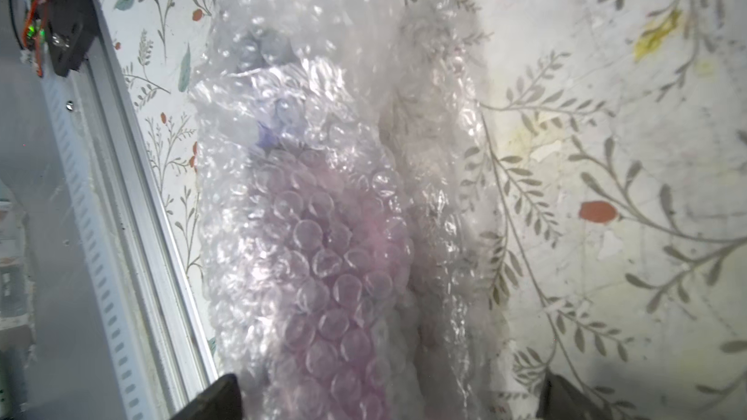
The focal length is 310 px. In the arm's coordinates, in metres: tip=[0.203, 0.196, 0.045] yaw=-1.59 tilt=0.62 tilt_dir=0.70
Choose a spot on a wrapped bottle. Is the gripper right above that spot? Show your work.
Wrapped bottle: at (330, 282)
Where the gripper would land: (434, 348)
Offset right in the picture ≈ -0.019 m
Offset up in the picture ≈ 0.032 m
Picture right, in the arm's axes = (cos(yaw), sin(yaw)) = (cos(-1.59), sin(-1.59)) = (-0.019, -1.000)
Picture up, in the arm's axes = (-sin(yaw), cos(yaw)) = (1.000, -0.019)
Move = offset right × picture right + offset up × picture up = -0.019 × (-0.019, -1.000) + 0.032 × (1.000, -0.019) = (0.032, 0.018) m
New position = tip + move = (0.203, 0.196) + (0.032, 0.018) = (0.235, 0.214) m
Distance to move = √(0.032² + 0.018²) = 0.037 m
Lined up (within 0.02 m)? 0.037 ≥ 0.02, so no
